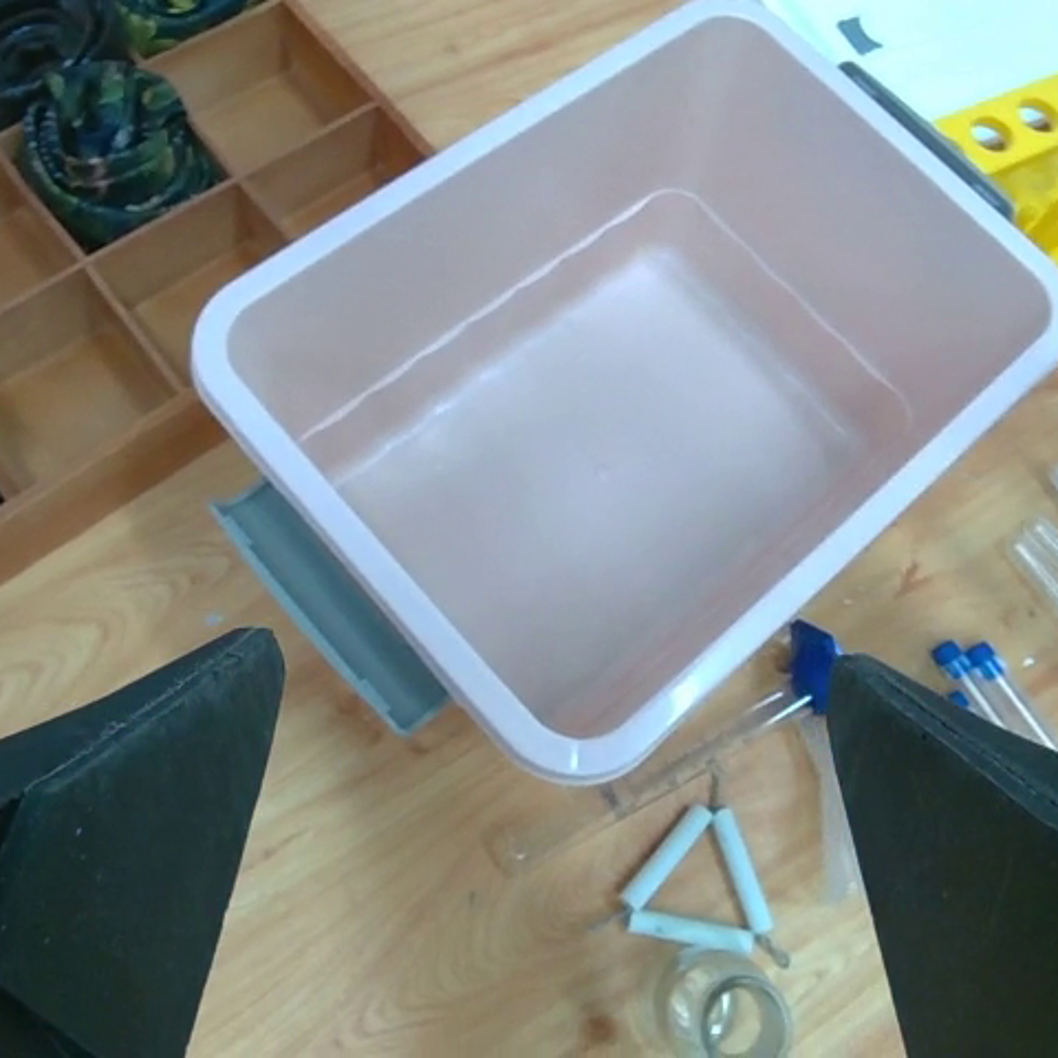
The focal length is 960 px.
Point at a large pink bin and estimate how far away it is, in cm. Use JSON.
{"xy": [638, 375], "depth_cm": 50.1}
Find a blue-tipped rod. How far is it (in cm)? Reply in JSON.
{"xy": [810, 657], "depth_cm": 42.8}
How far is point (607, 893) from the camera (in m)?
0.42
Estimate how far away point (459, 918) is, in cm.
40.7
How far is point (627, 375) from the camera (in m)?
0.50
